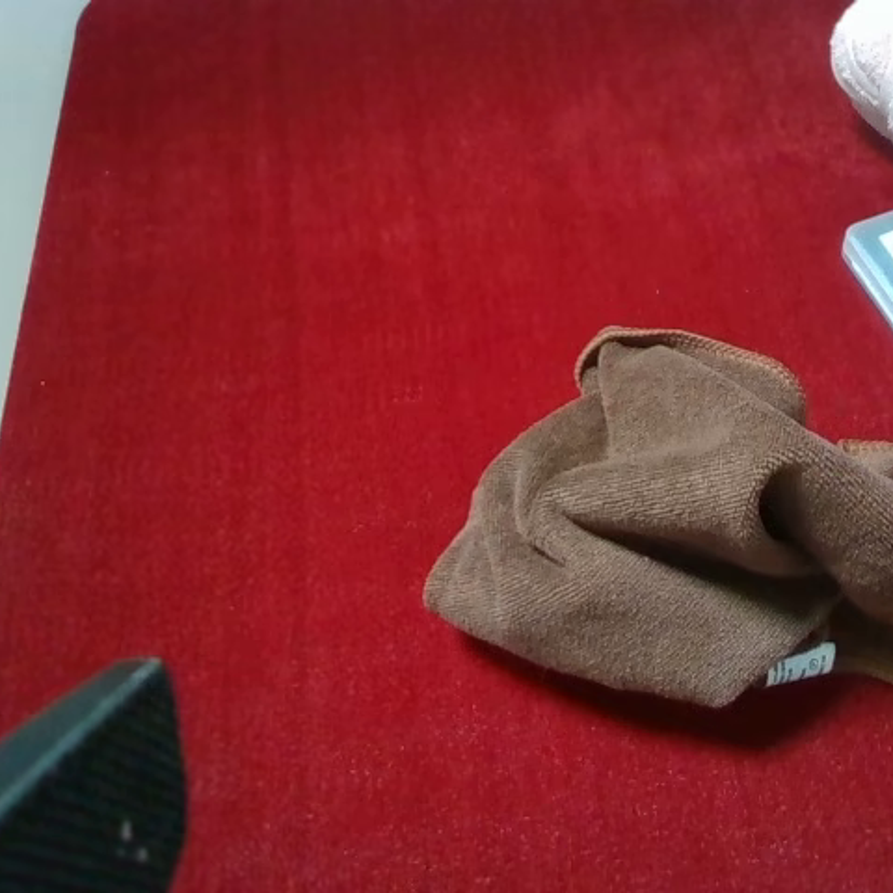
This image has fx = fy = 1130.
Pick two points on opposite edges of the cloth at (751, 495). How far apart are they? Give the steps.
True size ~ 10.9 cm
Edges: (683, 700), (791, 375)
Size in the image = sqrt((791 - 683)**2 + (700 - 375)**2) = 342 px
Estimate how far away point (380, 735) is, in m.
0.371
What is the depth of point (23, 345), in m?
0.470
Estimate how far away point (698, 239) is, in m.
0.474
